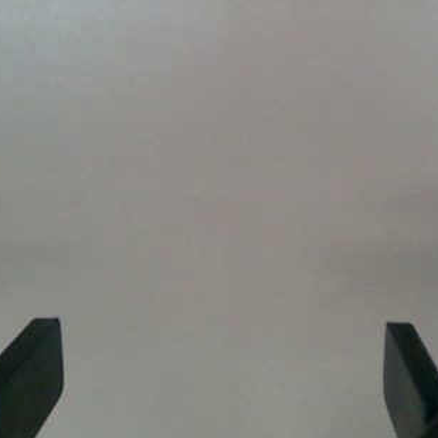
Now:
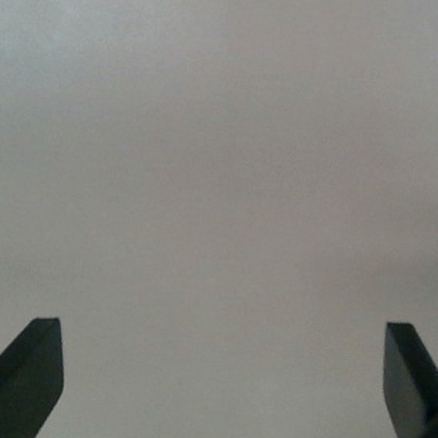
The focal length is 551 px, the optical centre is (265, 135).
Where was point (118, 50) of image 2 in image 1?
[116, 20]
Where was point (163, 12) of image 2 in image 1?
out of view
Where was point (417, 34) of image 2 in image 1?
[421, 1]
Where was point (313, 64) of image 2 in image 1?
[315, 32]
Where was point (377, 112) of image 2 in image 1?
[381, 81]
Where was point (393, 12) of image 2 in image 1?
out of view
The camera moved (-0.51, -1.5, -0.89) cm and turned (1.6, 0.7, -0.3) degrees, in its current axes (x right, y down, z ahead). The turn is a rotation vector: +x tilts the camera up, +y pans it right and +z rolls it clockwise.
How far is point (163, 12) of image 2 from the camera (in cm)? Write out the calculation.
Match in image 1: out of view, so can't triangulate
Depth ≈ 57.4 cm
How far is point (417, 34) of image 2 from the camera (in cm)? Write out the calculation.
Match in image 1: (421, 1)
Lens distortion: small
Without the rotation = (421, 1) rotated by (-1.6, -0.7, 0.3) degrees = (413, 18)
Parallax in y = 18 - 34 = -16 px
Pixels from centre = 18 - 135 = -117 px
Depth = (focal length × move down - pixels from centre × move ahead) / parallax = (551 × (-1.5) - (-117) × (-0.89)) / (-16) = (-826.5 - 104.13) / (-16) = -930.63 / (-16) = 58.2 cm
